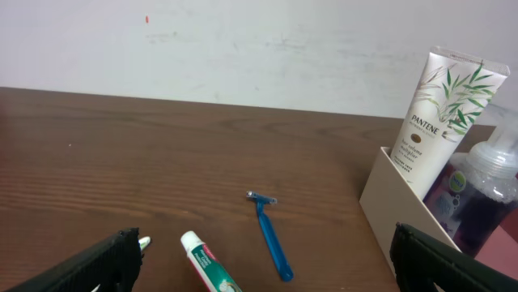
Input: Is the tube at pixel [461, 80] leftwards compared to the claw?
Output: no
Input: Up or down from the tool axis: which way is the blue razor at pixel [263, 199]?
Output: The gripper should go down.
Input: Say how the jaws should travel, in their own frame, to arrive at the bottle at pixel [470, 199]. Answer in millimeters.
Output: The gripper should go 207mm right, 87mm down and 137mm forward.
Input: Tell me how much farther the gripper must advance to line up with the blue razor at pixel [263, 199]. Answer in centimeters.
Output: Roughly 21.4cm ahead of the tips.
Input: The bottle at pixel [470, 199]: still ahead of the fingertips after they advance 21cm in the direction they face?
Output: no
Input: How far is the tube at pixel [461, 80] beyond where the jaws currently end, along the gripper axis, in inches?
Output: 6.5in in the pointing direction.
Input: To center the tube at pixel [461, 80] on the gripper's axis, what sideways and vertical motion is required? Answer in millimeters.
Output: To line the gripper up with the tube at pixel [461, 80] in its own frame, it should move 180mm right and 23mm up.
